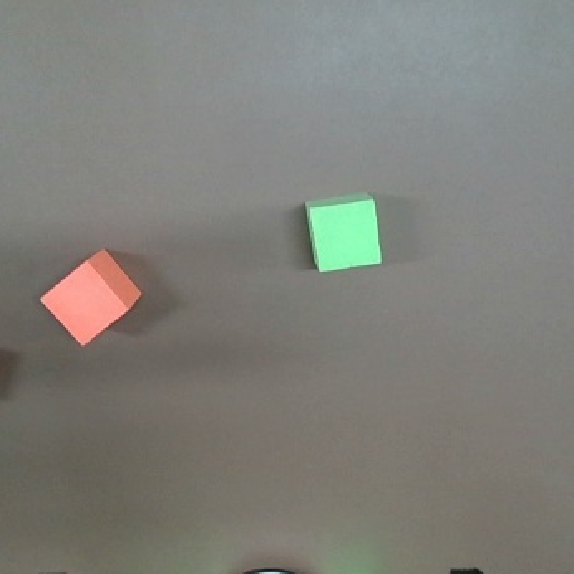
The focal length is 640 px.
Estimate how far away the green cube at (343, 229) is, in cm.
58.5
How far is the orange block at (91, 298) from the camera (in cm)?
61.6
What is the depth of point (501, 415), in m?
0.718
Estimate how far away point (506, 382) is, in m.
0.705
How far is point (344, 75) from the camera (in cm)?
60.0
